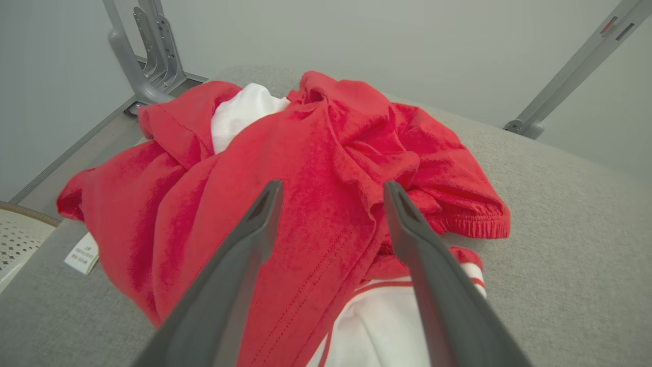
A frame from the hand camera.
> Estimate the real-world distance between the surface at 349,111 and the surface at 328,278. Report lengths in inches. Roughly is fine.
5 inches.
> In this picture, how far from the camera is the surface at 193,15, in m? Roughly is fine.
0.62 metres.
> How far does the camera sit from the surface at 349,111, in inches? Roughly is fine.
8 inches.
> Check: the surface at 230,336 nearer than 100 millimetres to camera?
Yep.
